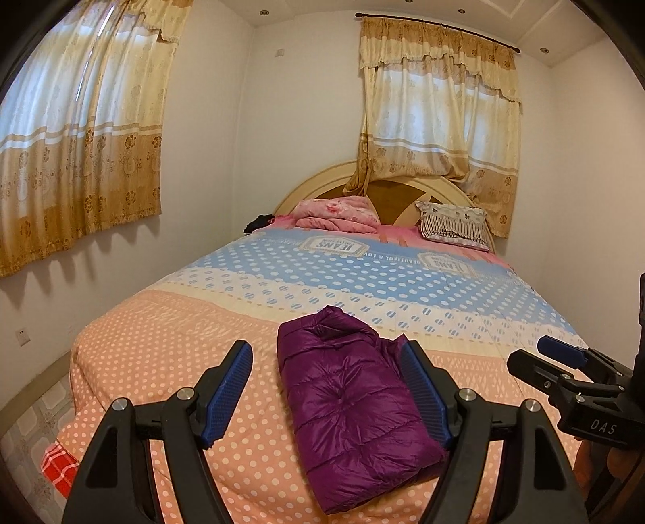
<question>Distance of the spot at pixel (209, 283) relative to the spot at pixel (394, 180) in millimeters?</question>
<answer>1569mm</answer>
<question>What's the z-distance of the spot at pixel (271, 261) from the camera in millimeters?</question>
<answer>927mm</answer>
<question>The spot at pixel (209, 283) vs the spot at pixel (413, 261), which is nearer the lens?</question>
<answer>the spot at pixel (209, 283)</answer>
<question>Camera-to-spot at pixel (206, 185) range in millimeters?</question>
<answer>1753mm</answer>
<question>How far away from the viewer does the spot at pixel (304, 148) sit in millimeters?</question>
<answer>1855mm</answer>
